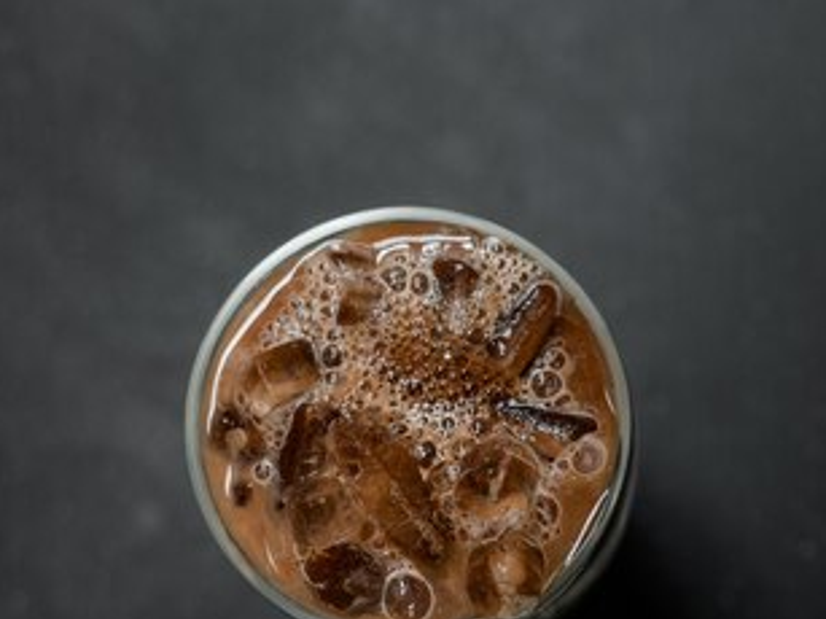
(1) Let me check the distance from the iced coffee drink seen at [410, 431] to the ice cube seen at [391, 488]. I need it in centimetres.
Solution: 1.1
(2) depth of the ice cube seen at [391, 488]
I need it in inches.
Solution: 21.6
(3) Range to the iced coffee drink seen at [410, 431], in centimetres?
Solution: 55.2
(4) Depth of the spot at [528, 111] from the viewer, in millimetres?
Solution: 602
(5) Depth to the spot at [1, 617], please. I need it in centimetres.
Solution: 60.1
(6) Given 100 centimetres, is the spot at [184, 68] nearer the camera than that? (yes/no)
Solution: yes
